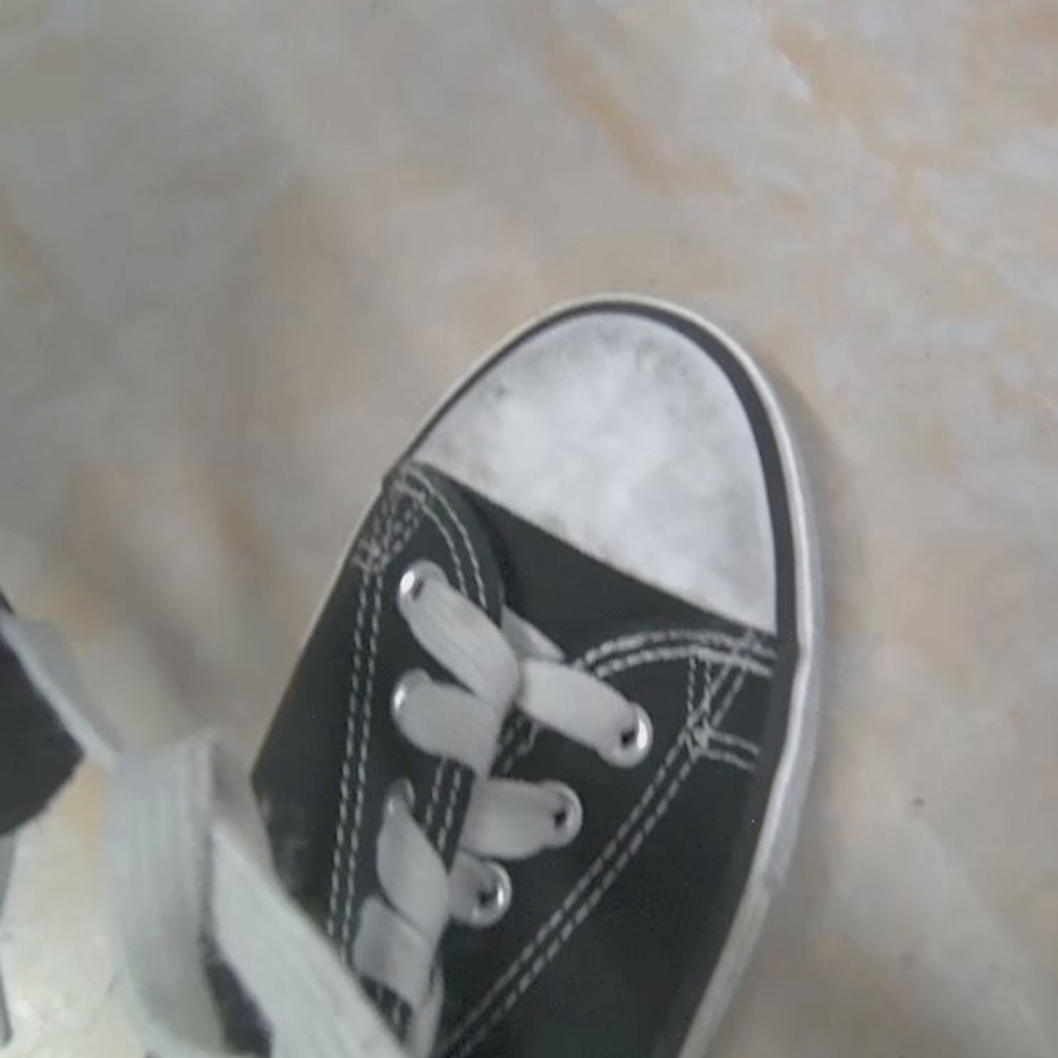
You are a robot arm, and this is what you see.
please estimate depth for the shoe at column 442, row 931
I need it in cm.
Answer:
Around 14.5 centimeters
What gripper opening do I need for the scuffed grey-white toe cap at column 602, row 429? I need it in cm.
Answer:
Around 5.7 centimeters
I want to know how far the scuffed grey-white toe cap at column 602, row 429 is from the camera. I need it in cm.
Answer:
Around 16.4 centimeters
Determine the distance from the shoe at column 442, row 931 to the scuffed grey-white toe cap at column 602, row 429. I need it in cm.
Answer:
Around 8.1 centimeters
